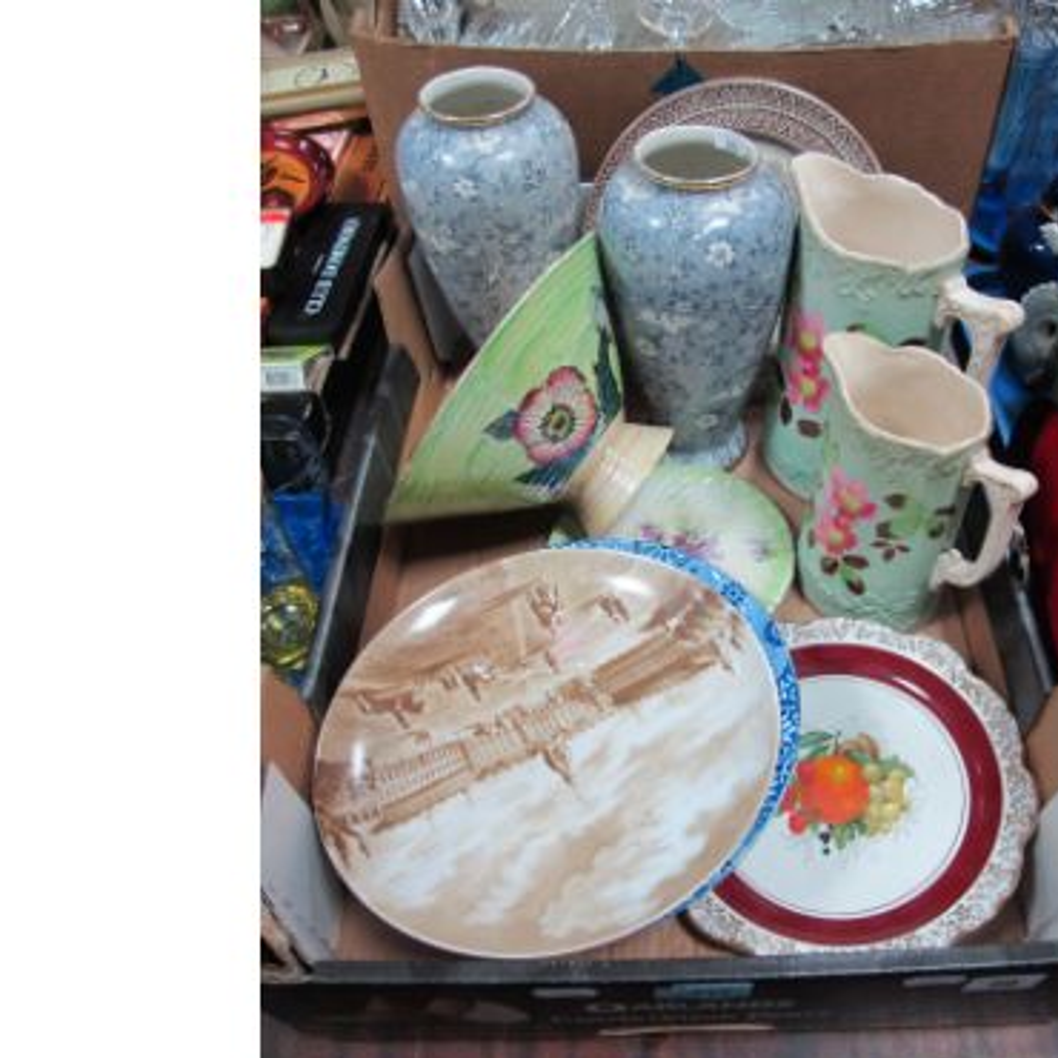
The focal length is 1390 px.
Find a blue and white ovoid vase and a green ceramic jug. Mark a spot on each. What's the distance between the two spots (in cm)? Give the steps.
Blue and white ovoid vase: pixel (696, 278), depth ≈ 88.0 cm
Green ceramic jug: pixel (870, 293), depth ≈ 88.9 cm
Gap across the image ≈ 11.2 cm
Depth gap = 88.9 - 88.0 = 0.9 cm
Straight-line distance = √(gap across the image² + depth gap²) = √(11.2² + 0.9²) = 11.2 cm
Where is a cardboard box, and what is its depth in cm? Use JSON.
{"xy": [664, 950], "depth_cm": 82.0}
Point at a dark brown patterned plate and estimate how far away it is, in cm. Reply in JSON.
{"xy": [750, 118], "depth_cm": 98.0}
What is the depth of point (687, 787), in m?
0.833
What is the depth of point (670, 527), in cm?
99.4
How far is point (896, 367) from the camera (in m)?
0.882
